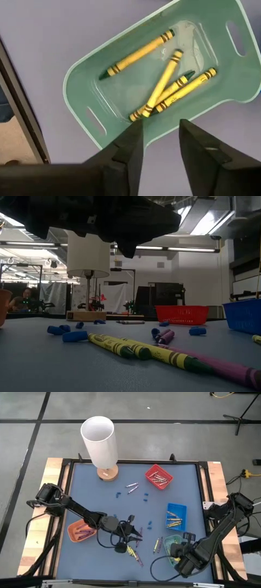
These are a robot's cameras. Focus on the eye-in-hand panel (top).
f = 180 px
which nearer the point at (191, 136) vs the point at (57, 13): point at (191, 136)
Euclidean the point at (108, 86)–the green tray located at (81, 76) (metres): 0.042
foreground pick, the point at (165, 111) vs the green tray located at (81, 76): green tray located at (81, 76)
depth of the point at (244, 31) (metres): 0.131
